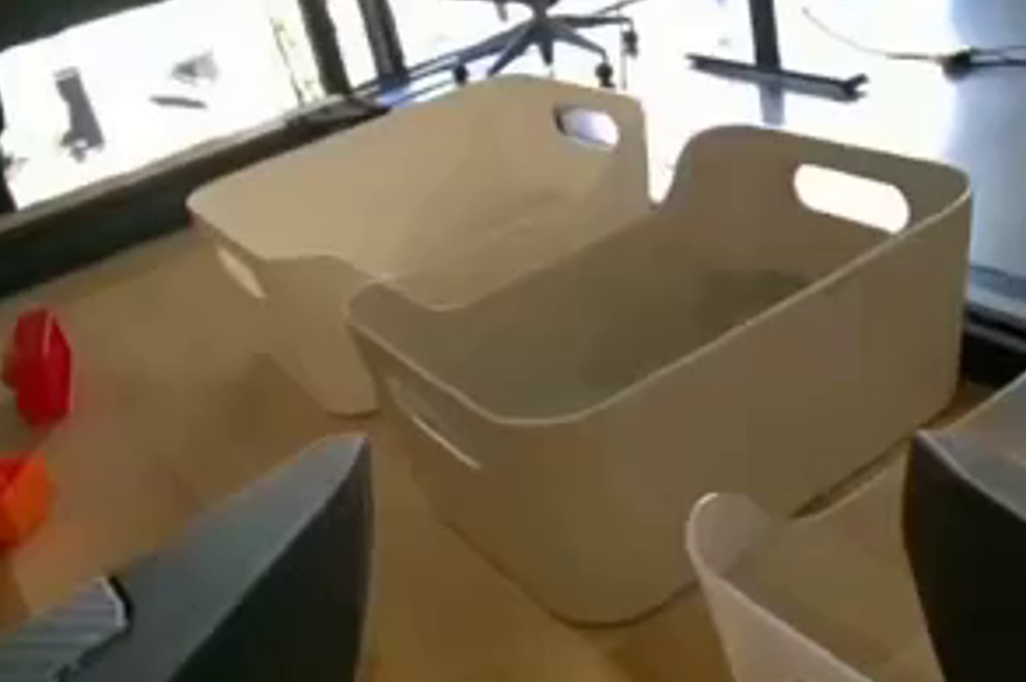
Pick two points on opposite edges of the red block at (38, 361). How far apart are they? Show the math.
Physical size: about 5.6 cm
Endpoints: (38, 309), (38, 424)
Apparent size = 424 - 309 = 115 px
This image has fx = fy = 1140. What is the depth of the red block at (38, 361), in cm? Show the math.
Depth = focal length * physical size / apparent size = 1140 * 5.6 / 115 = 55.5 cm
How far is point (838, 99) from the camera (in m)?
3.18
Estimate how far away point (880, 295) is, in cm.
35.6
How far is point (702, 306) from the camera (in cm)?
49.5
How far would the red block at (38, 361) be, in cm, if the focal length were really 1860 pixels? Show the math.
Depth = focal length * physical size / apparent size = 1860 * 5.6 / 115 = 90.6 cm
